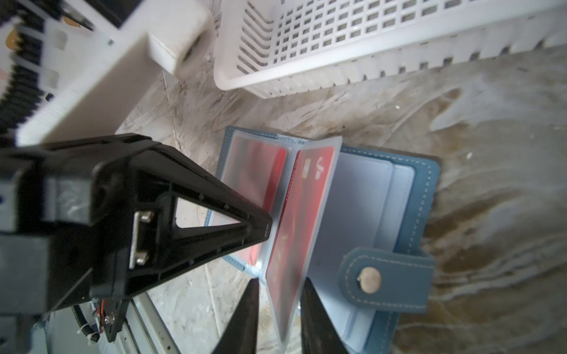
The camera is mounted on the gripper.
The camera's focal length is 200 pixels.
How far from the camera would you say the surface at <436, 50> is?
Maybe 9.4 centimetres.
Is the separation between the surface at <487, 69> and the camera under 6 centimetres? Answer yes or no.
No
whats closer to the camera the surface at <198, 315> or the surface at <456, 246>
That would be the surface at <456, 246>.
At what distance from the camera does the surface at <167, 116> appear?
Roughly 27.6 centimetres from the viewpoint.
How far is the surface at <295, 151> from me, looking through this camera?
Roughly 13.9 centimetres from the viewpoint.
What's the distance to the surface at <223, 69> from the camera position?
The surface at <223, 69> sits about 14.9 centimetres away.
